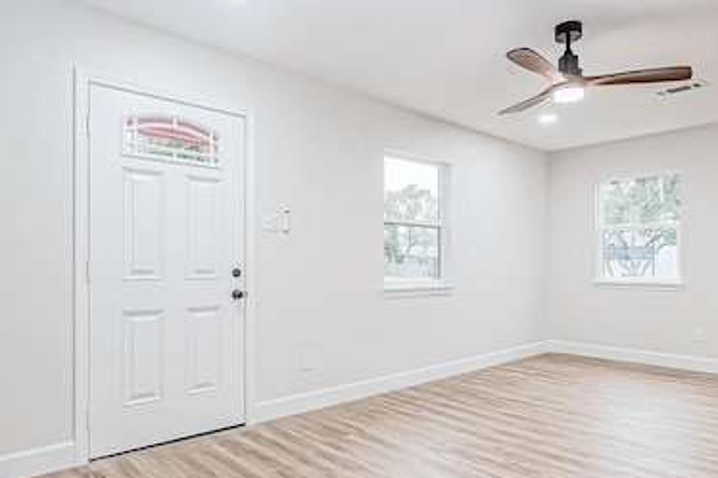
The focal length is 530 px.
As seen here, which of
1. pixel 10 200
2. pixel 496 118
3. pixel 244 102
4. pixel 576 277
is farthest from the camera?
pixel 576 277

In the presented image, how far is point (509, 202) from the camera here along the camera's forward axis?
614cm

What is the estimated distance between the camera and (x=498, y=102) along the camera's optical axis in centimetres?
470

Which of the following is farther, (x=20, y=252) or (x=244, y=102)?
(x=244, y=102)

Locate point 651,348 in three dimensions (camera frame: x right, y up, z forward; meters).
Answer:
(3.27, -1.21, 5.67)

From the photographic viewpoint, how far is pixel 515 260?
6.19 meters

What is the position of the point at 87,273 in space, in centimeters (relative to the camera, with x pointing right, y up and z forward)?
(-153, -20, 317)

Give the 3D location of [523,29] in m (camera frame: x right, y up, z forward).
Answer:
(1.03, 1.30, 3.24)

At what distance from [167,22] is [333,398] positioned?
9.63 feet

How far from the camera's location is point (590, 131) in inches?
221

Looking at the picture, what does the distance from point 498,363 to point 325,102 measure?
3.44 m

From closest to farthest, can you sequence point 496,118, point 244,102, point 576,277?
point 244,102 < point 496,118 < point 576,277

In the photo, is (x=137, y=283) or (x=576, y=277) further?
(x=576, y=277)

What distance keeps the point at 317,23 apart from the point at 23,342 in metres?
2.43

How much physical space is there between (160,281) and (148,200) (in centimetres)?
51

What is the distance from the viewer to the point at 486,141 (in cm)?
586

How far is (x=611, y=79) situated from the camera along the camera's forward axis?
10.3 ft

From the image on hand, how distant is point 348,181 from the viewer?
14.8ft

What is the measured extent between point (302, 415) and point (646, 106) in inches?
158

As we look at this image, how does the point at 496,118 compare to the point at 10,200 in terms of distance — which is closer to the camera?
the point at 10,200

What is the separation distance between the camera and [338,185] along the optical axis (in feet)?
14.5

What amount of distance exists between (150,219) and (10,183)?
733 mm

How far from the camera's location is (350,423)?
383 cm
